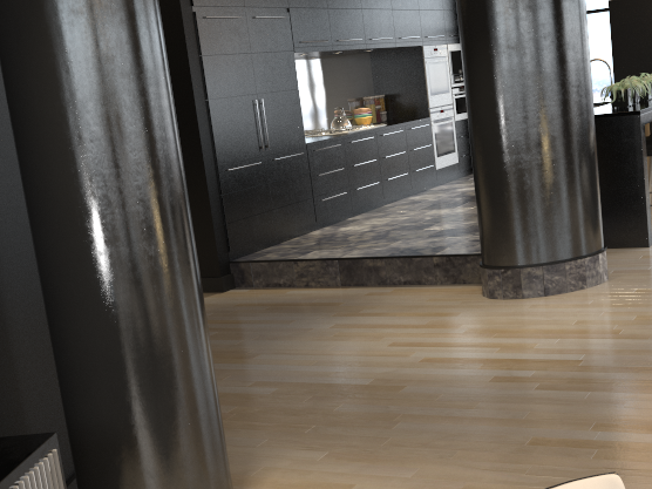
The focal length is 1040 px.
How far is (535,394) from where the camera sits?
189 inches

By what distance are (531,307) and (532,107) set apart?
1.28 meters

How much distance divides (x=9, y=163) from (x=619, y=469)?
2546 mm

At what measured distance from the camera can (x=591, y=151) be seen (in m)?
6.84

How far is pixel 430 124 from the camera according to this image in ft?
39.4

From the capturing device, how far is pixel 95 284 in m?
3.49

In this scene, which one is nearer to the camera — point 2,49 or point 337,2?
point 2,49

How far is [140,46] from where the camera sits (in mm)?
3479

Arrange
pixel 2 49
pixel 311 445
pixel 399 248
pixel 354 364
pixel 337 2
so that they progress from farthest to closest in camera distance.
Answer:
pixel 337 2 > pixel 399 248 > pixel 354 364 > pixel 311 445 > pixel 2 49

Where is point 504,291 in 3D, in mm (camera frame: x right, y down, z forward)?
(1191, 312, 6828)

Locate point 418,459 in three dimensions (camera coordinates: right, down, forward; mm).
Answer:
(376, 876, 4182)

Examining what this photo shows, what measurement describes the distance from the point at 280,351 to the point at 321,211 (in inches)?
144

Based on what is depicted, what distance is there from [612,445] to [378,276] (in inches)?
154

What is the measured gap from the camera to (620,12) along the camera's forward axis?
1213 centimetres

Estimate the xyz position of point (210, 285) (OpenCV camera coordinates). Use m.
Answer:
(-0.93, 0.33, 8.43)

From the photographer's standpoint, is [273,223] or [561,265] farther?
[273,223]

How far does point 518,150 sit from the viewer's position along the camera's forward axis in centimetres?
665

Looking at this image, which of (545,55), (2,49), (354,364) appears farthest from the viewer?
(545,55)

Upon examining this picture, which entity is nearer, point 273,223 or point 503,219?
point 503,219

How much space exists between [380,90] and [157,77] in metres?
8.89

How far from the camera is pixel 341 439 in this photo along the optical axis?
14.9ft

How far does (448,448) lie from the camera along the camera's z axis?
4.25m

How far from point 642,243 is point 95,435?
18.2 ft
